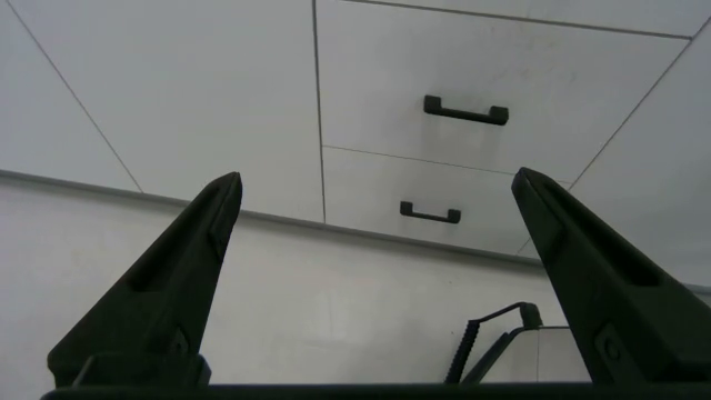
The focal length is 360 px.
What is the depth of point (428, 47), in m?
0.382
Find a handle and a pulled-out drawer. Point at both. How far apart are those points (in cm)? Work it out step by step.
Handle: at (497, 117), depth ≈ 42.1 cm
Pulled-out drawer: at (569, 76), depth ≈ 37.9 cm
Difference in the image plane ≈ 7.0 cm
Depth difference = 42.1 - 37.9 = 4.2 cm
Distance = sqrt(difference in the image plane^2 + depth difference^2) = sqrt(7.0^2 + 4.2^2) = 8.2 cm
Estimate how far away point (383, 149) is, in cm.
51.3
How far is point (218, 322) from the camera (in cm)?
69.6
